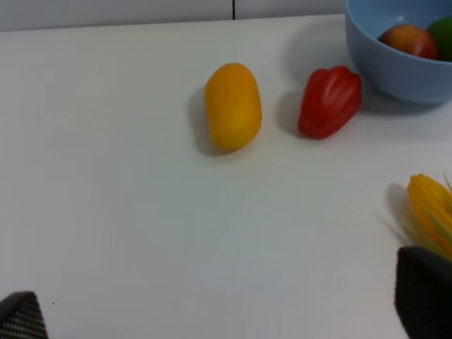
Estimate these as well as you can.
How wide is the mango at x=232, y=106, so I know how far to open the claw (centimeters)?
Around 5.3 cm
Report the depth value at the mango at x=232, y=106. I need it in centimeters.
Around 39.5 cm
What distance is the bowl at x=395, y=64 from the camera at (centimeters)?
Around 40.7 cm
